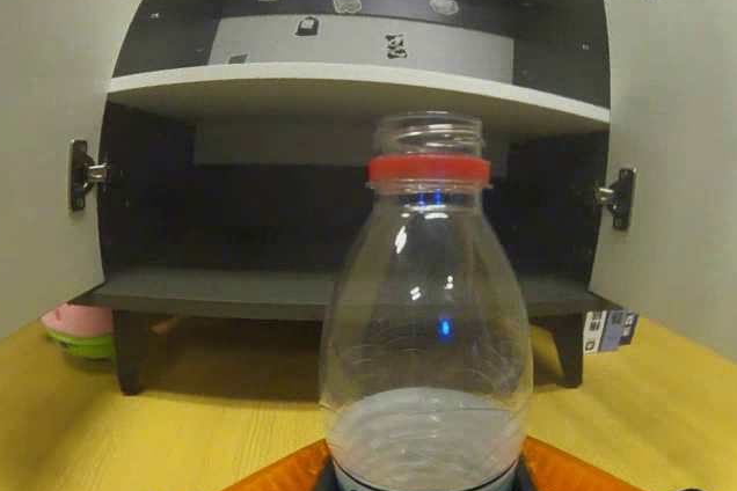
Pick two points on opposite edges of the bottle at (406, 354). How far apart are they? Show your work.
True span ≈ 5.4 cm
Endpoints: (321, 354), (531, 354)
Span in the image = 531 - 321 = 210 px
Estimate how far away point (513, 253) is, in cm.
47.8
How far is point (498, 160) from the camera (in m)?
0.547
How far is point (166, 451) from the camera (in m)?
0.224
